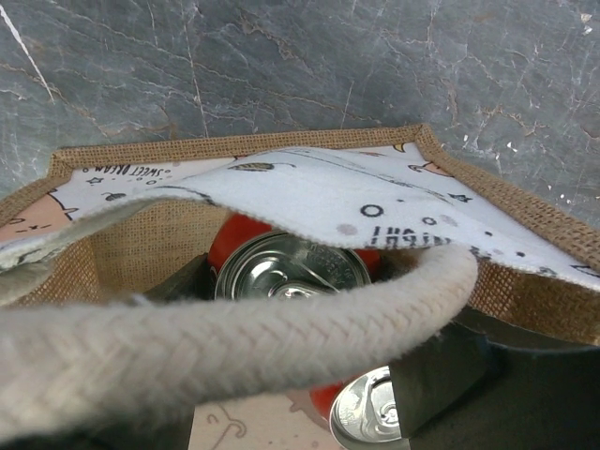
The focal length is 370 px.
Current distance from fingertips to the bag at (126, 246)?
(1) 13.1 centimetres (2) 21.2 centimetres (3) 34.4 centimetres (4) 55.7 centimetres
1
